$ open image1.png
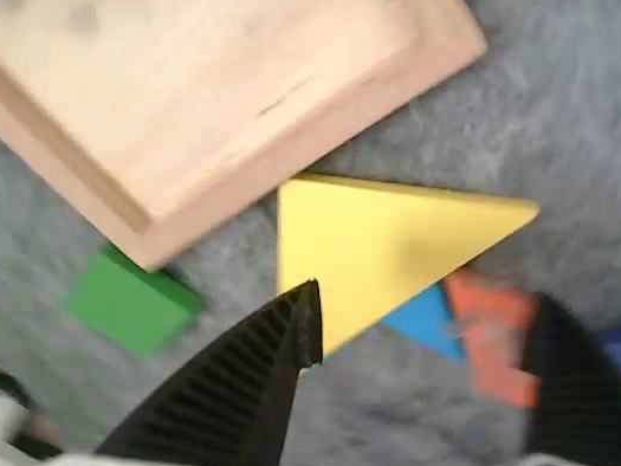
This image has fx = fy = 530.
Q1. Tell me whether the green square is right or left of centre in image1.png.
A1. left

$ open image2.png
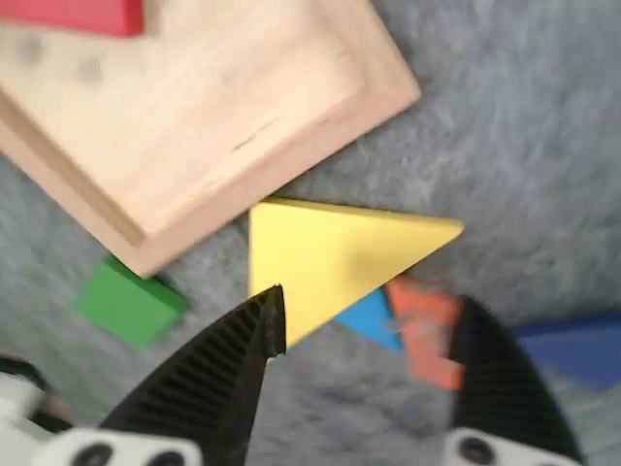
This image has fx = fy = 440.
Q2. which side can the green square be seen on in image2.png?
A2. left

